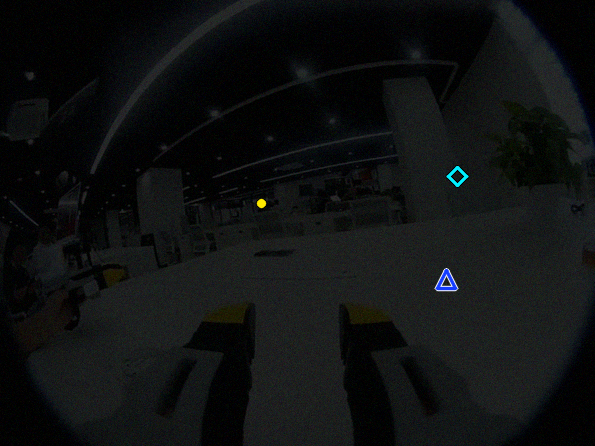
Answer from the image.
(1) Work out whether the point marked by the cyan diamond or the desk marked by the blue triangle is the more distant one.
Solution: point marked by the cyan diamond
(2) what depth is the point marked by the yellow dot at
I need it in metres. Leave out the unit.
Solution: 4.81
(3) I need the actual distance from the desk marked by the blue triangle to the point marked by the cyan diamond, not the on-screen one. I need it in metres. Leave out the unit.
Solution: 2.37
